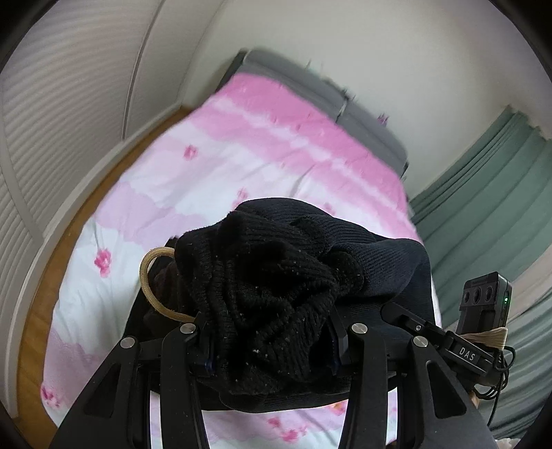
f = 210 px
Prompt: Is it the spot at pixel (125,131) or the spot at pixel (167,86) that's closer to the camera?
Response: the spot at pixel (125,131)

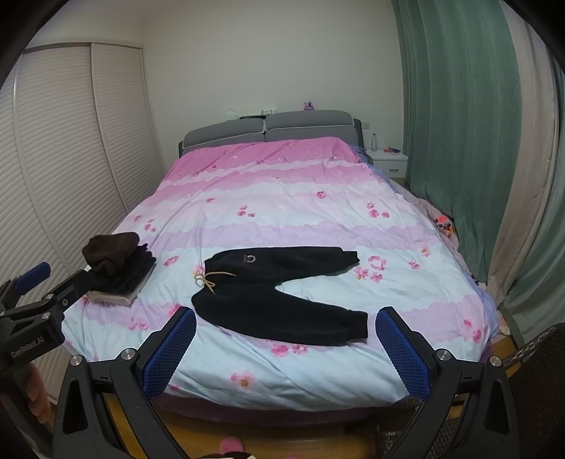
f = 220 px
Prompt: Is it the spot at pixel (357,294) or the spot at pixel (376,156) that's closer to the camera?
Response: the spot at pixel (357,294)

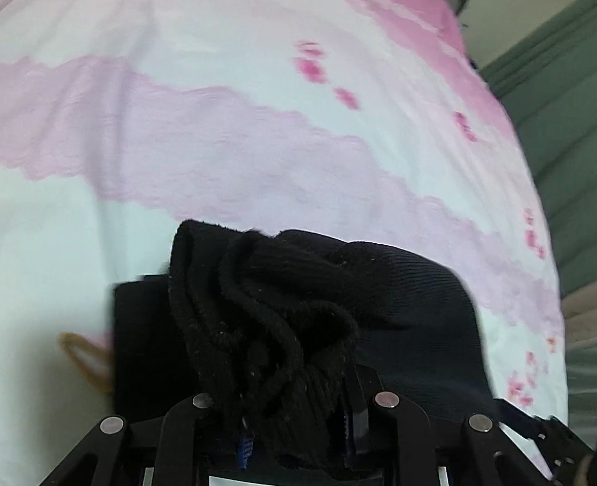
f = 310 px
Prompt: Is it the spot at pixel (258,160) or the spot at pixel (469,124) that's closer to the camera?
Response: the spot at pixel (258,160)

